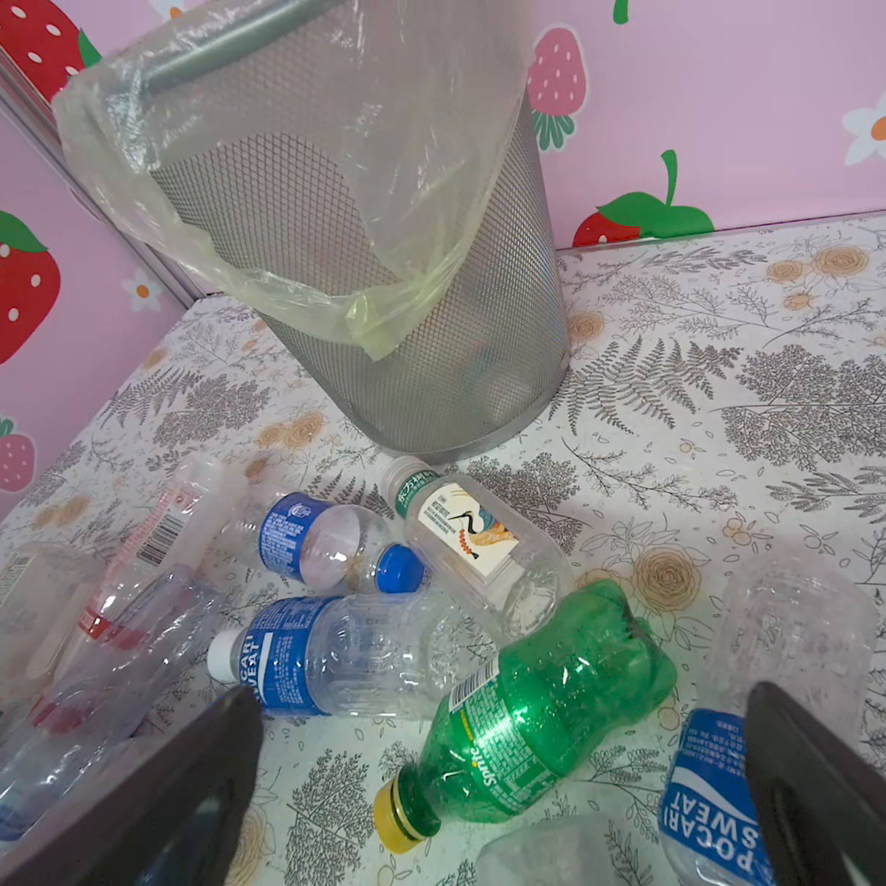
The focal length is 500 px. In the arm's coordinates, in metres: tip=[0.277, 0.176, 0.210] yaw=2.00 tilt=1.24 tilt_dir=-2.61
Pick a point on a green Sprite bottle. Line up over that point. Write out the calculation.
Green Sprite bottle: pixel (532, 706)
Going straight down, the gripper lands at: (625, 845)
Offset right in the image: about -0.026 m
Offset up in the image: about 0.043 m
Image right, in the arm's axes = (cos(yaw), sin(yaw)) = (cos(2.00), sin(2.00)) = (-0.416, 0.909)
Image up, in the arm's axes = (-sin(yaw), cos(yaw)) = (-0.909, -0.416)
Move = offset right * image right + offset up * image up = -0.026 * (-0.416, 0.909) + 0.043 * (-0.909, -0.416) = (-0.028, -0.042) m
Goal = tip + move = (0.277, 0.176) + (-0.028, -0.042) = (0.249, 0.134) m
Distance to move = sqrt((-0.028)^2 + (-0.042)^2) = 0.050 m
Lined up before the move (within 0.02 m)? 0.050 >= 0.02, so no
